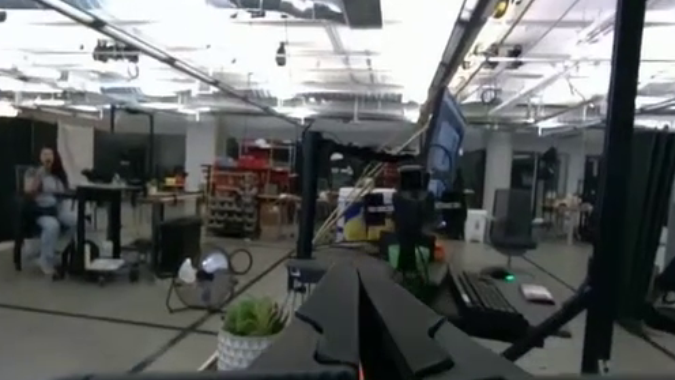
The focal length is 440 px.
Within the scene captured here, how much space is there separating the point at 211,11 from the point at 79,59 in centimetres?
194.9

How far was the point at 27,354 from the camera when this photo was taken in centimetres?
240.9

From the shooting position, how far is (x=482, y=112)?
4901 millimetres

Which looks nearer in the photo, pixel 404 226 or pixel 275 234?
pixel 404 226

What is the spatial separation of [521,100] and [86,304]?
15.080 feet

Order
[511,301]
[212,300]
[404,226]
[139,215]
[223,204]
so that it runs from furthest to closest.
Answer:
[223,204], [139,215], [212,300], [511,301], [404,226]

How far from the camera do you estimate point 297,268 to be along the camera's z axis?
53.10 inches

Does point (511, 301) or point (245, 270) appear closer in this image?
point (511, 301)

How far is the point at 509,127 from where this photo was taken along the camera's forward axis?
15.855ft

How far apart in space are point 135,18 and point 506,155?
13.156 ft

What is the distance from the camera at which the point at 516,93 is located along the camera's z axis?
4.848 metres

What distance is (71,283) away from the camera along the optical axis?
11.780 ft

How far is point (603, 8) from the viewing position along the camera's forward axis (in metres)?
4.075

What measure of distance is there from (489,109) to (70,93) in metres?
4.733

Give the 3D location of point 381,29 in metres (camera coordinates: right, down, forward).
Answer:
(0.419, -1.532, 4.281)

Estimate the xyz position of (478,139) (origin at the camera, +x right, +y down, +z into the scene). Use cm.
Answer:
(150.7, -53.7, 480.5)

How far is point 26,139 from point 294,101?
2764 millimetres

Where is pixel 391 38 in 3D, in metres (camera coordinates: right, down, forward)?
(0.524, -1.483, 4.406)

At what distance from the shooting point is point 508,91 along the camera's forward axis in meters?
4.859

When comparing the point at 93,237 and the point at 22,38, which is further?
the point at 22,38

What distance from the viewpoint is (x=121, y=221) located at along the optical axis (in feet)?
14.230

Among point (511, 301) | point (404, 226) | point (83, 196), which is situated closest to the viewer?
point (404, 226)

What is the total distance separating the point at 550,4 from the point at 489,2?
5.186 feet
